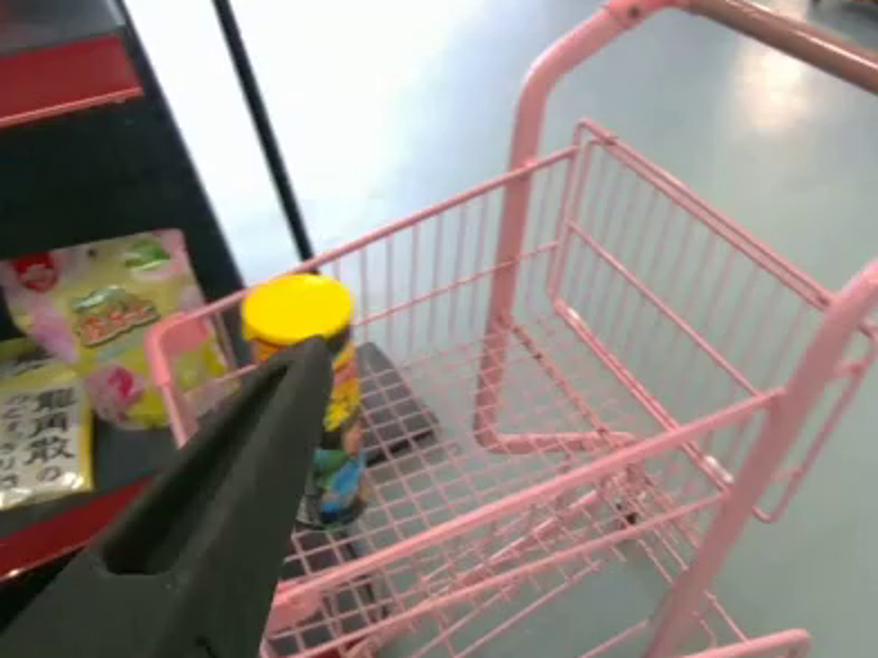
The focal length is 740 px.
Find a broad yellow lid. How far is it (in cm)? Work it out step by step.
Location: (299, 307)
Edge pixels: (242, 319), (352, 297)
Span in the image = √((352 - 242)² + (319 - 297)²) = 112 px
Physical span ≈ 7.0 cm
Depth = focal length · physical span / span in the image = 740 · 7.0 / 112 = 46.2 cm
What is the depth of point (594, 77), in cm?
278.0
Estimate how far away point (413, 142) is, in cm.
237.7
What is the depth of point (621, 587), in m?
1.210
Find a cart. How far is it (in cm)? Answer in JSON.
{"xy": [518, 614], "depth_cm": 114.3}
